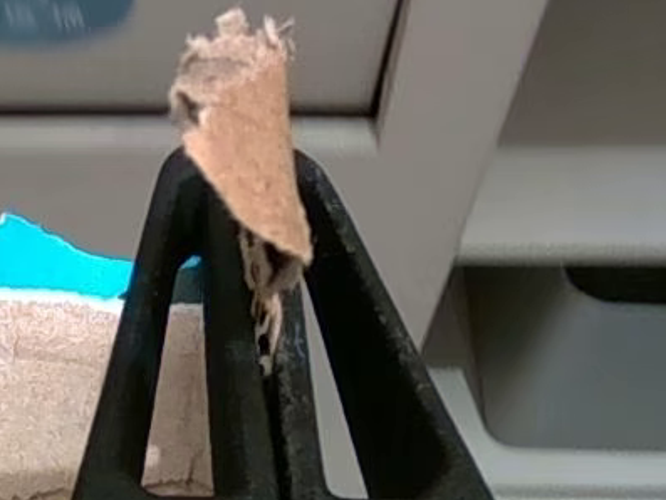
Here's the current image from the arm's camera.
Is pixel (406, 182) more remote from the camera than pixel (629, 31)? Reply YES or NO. NO.
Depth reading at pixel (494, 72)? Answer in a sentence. The photo places pixel (494, 72) at a depth of 47.6 centimetres.
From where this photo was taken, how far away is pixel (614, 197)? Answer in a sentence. The distance between the lens and pixel (614, 197) is 66.2 centimetres.
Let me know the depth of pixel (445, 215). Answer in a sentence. Relative to the camera, pixel (445, 215) sits at a depth of 57.4 centimetres.
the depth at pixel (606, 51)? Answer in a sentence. The estimated depth of pixel (606, 51) from the camera is 71.5 centimetres.
